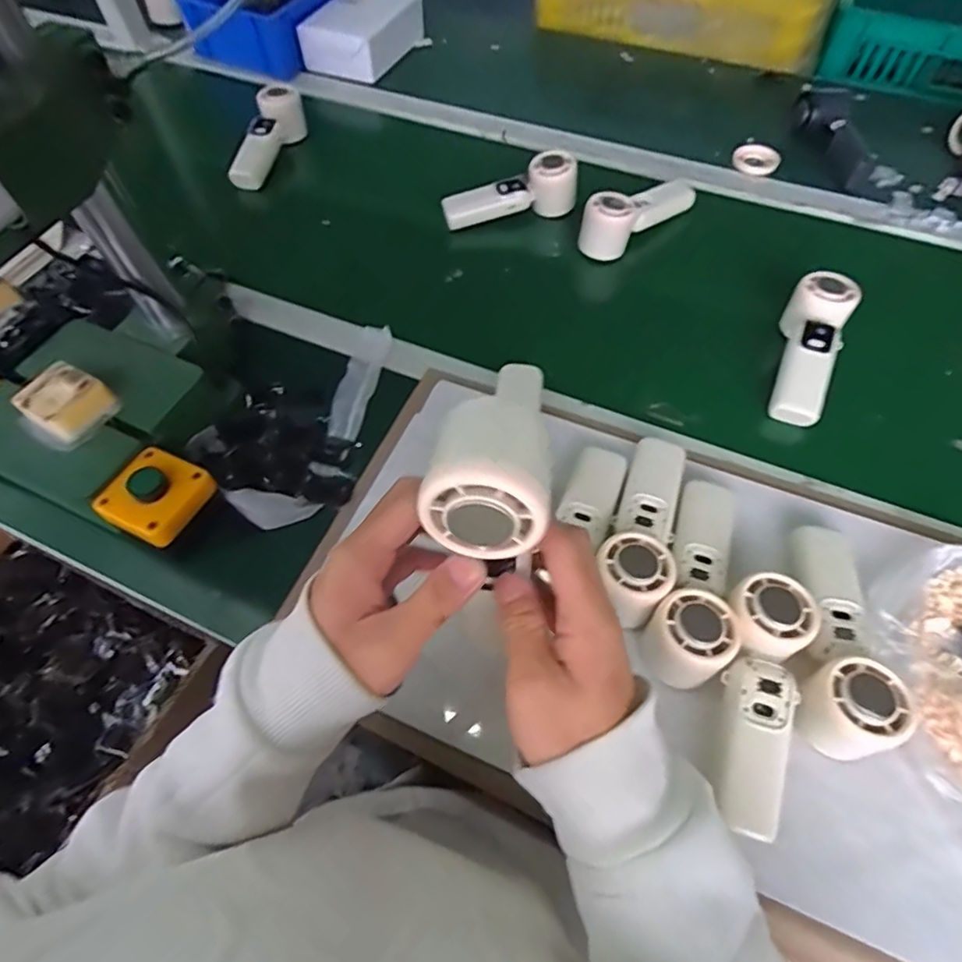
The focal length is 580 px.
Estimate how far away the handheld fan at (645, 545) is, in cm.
47.1
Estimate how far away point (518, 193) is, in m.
0.683
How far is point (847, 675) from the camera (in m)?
0.391
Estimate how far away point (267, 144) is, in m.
0.771
